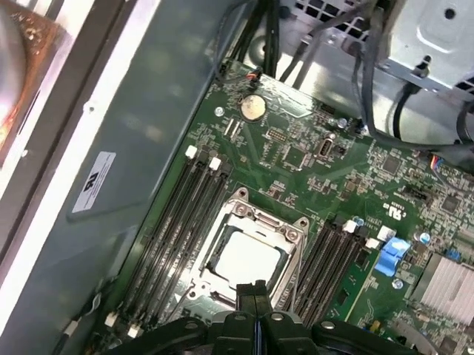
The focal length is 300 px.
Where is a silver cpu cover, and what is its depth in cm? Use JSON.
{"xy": [250, 245], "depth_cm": 23.4}
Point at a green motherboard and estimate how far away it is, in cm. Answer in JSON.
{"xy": [304, 159], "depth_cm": 24.1}
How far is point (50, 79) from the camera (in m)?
0.266
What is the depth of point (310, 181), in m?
0.241
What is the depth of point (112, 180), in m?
0.151
